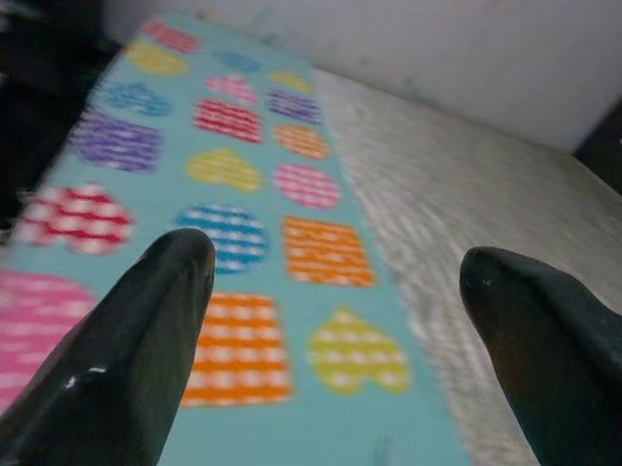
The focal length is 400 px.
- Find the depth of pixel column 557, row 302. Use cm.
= 7.0
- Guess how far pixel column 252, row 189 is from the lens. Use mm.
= 651
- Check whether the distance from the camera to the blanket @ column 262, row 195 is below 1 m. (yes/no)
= Yes.
